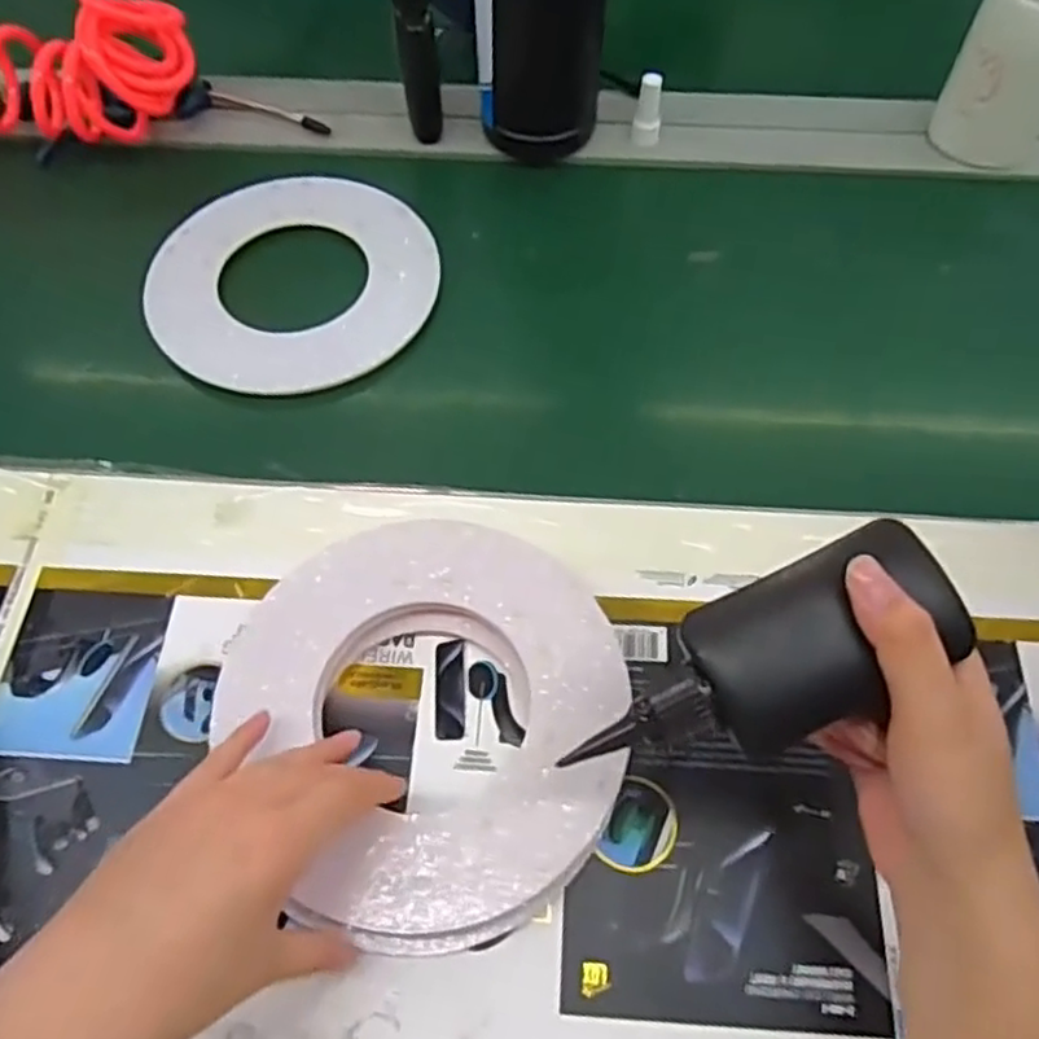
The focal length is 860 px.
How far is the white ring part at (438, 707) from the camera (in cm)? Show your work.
Opposite edges: (420, 519), (420, 956)
Physical size ≈ 21.3 cm
Apparent size = 956 - 519 = 437 px
Depth = focal length · physical size / apparent size = 860 · 21.3 / 437 = 41.9 cm
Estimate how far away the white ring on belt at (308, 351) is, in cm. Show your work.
Opposite edges: (142, 287), (440, 285)
Physical size ≈ 20.3 cm
Apparent size = √((440 - 142)² + (287 - 285)²) = 298 px
Depth = focal length · physical size / apparent size = 860 · 20.3 / 298 = 58.6 cm
